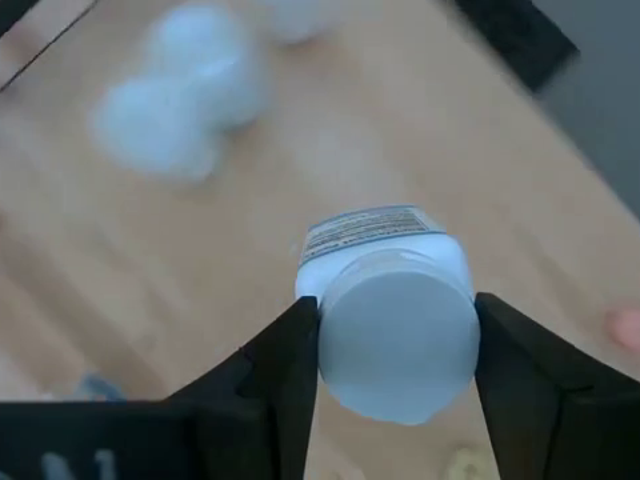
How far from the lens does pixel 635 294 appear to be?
0.710ft

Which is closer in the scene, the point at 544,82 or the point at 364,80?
the point at 364,80

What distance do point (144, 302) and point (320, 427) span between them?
21.1cm

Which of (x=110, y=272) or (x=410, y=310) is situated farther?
(x=110, y=272)

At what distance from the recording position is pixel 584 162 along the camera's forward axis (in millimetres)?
217

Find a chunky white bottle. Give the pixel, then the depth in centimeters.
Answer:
[392, 324], 9.6 centimeters

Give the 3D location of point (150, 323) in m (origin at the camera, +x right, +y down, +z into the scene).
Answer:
(-0.141, 0.070, 0.370)

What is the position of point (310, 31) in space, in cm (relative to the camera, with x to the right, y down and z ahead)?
(-0.5, -10.5, 22.0)

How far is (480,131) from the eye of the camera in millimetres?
218

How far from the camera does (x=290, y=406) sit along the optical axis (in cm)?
7.9

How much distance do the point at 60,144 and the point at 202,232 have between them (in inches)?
8.91

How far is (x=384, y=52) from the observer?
0.219 metres

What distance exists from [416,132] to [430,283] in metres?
0.142

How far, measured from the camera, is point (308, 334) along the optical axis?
8.7 cm

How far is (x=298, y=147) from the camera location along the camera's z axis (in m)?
0.221

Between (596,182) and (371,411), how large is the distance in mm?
189

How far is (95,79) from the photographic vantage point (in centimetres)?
36.9

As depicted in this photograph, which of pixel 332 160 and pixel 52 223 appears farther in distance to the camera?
pixel 52 223
